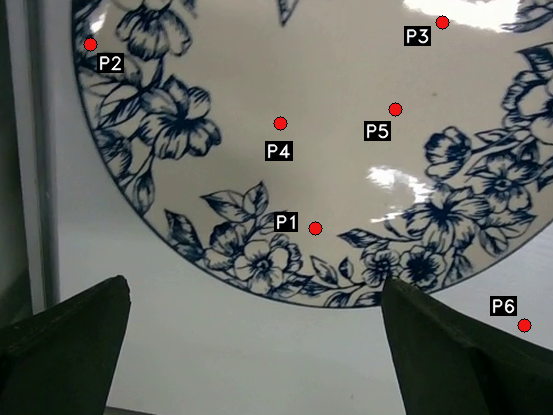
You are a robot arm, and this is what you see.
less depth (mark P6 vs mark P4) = mark P4
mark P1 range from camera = 22.0 centimeters
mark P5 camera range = 19.2 centimeters
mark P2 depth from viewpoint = 16.8 centimeters
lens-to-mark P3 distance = 17.5 centimeters
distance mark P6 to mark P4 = 19.1 centimeters
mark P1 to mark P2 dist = 12.6 centimeters
